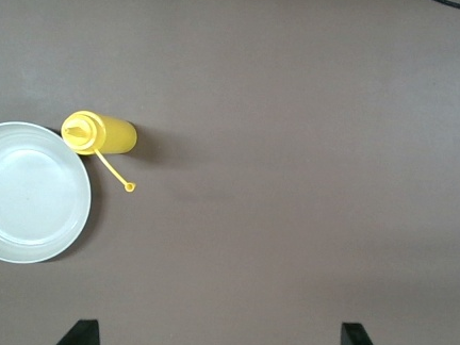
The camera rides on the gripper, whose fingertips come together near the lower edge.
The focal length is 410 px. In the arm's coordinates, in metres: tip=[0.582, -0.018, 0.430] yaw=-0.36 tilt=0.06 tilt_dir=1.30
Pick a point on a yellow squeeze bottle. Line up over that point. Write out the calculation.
Yellow squeeze bottle: pixel (91, 132)
Going straight down, the gripper lands at: (242, 206)
Gap right in the image: about -0.158 m
Gap up in the image: about 0.098 m
Image right, in the arm's axes = (cos(yaw), sin(yaw)) = (cos(-0.36), sin(-0.36)) = (0.936, -0.352)
Image up, in the arm's axes = (-sin(yaw), cos(yaw)) = (0.352, 0.936)
Move = gap right * image right + gap up * image up = -0.158 * (0.936, -0.352) + 0.098 * (0.352, 0.936) = (-0.113, 0.147) m
New position = tip + move = (0.582, -0.018) + (-0.113, 0.147) = (0.469, 0.129) m
Distance to move = sqrt((-0.113)^2 + 0.147^2) = 0.185 m
Lined up before the move (within 0.02 m)? 0.185 >= 0.02, so no
